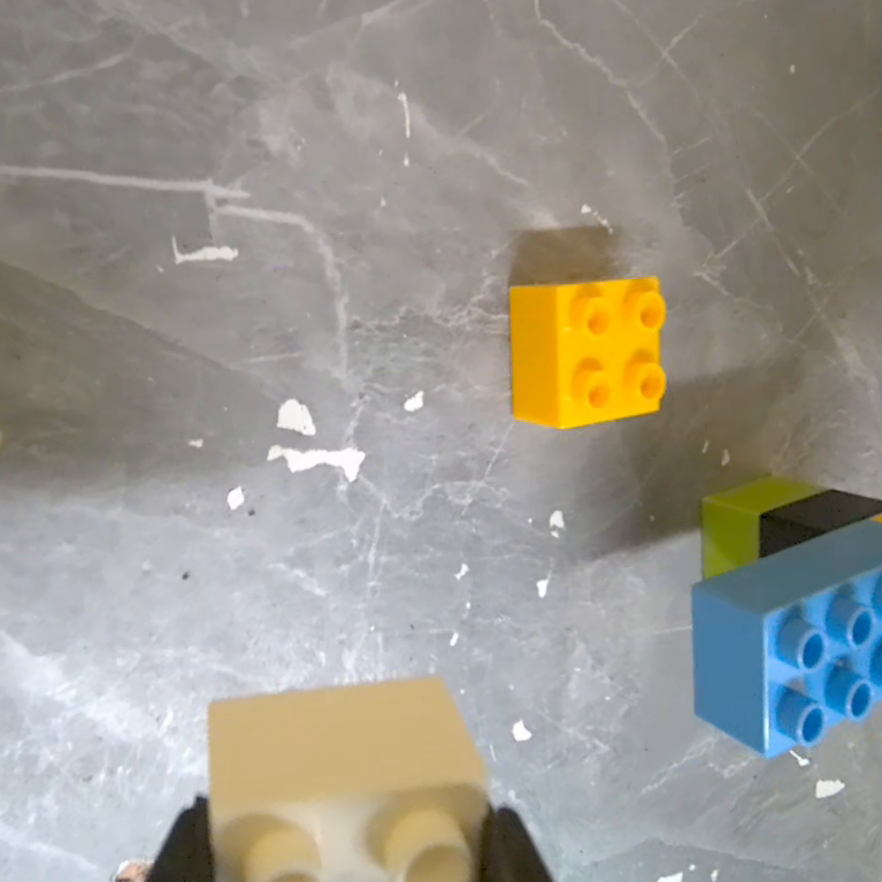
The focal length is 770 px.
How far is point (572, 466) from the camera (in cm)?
20.8
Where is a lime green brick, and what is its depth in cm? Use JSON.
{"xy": [728, 512], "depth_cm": 22.4}
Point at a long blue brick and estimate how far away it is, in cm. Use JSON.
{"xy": [804, 656], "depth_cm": 17.4}
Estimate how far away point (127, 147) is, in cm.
15.1
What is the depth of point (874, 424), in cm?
26.0
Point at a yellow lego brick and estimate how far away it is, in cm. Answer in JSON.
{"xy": [582, 330], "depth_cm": 17.5}
